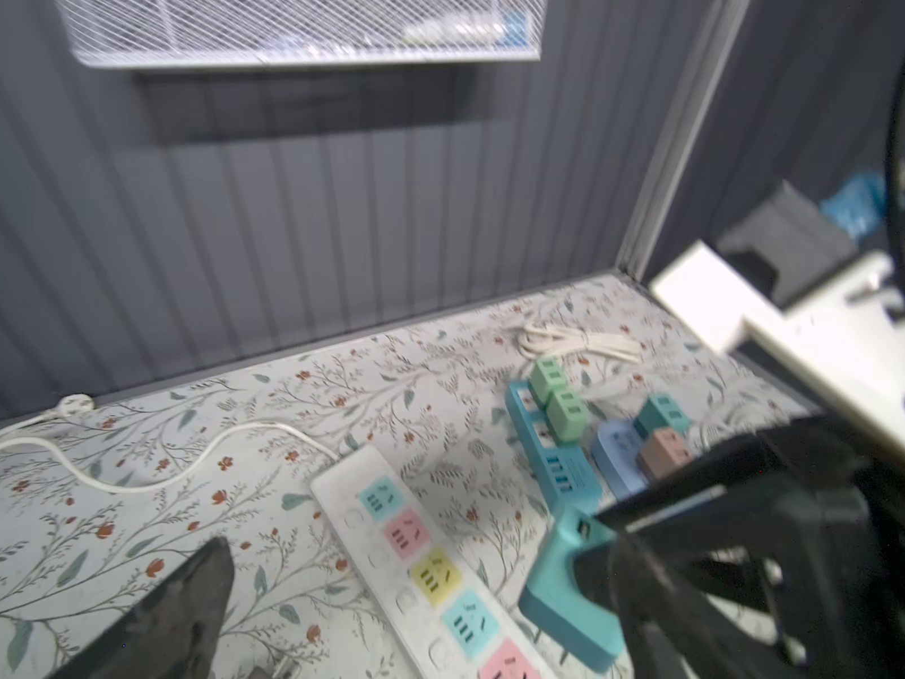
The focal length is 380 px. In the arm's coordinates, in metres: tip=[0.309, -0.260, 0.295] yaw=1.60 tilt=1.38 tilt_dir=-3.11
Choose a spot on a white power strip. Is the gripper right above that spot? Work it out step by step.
White power strip: pixel (406, 564)
Going straight down, the gripper lands: below the picture
Error right in the picture ≈ -0.009 m
Error up in the picture ≈ 0.109 m
Picture right, in the arm's axes = (cos(yaw), sin(yaw)) = (cos(1.60), sin(1.60)) = (-0.029, 1.000)
Picture up, in the arm's axes = (-sin(yaw), cos(yaw)) = (-1.000, -0.029)
Move = error right × picture right + error up × picture up = -0.009 × (-0.029, 1.000) + 0.109 × (-1.000, -0.029) = (-0.109, -0.012) m
New position = tip + move = (0.309, -0.260) + (-0.109, -0.012) = (0.200, -0.272) m
Distance to move = √((-0.109)² + (-0.012)²) = 0.110 m
Lined up (within 0.02 m)? 0.110 ≥ 0.02, so no
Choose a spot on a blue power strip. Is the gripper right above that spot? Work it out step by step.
Blue power strip: pixel (554, 459)
Going straight down, the gripper lands: below the picture
Error right in the picture ≈ 0.148 m
Error up in the picture ≈ 0.210 m
Picture right, in the arm's axes = (cos(yaw), sin(yaw)) = (cos(1.60), sin(1.60)) = (-0.029, 1.000)
Picture up, in the arm's axes = (-sin(yaw), cos(yaw)) = (-1.000, -0.029)
Move = error right × picture right + error up × picture up = 0.148 × (-0.029, 1.000) + 0.210 × (-1.000, -0.029) = (-0.214, 0.142) m
New position = tip + move = (0.309, -0.260) + (-0.214, 0.142) = (0.095, -0.118) m
Distance to move = √((-0.214)² + 0.142²) = 0.257 m
Lined up (within 0.02 m)? 0.257 ≥ 0.02, so no
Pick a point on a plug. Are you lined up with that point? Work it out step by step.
Plug: pixel (570, 593)
Going straight down, the gripper lands: below the picture
Error right in the picture ≈ 0.063 m
Error up in the picture ≈ 0.021 m
Picture right, in the arm's axes = (cos(yaw), sin(yaw)) = (cos(1.60), sin(1.60)) = (-0.029, 1.000)
Picture up, in the arm's axes = (-sin(yaw), cos(yaw)) = (-1.000, -0.029)
Move = error right × picture right + error up × picture up = 0.063 × (-0.029, 1.000) + 0.021 × (-1.000, -0.029) = (-0.023, 0.062) m
New position = tip + move = (0.309, -0.260) + (-0.023, 0.062) = (0.286, -0.198) m
Distance to move = √((-0.023)² + 0.062²) = 0.066 m
Lined up (within 0.02 m)? 0.066 ≥ 0.02, so no
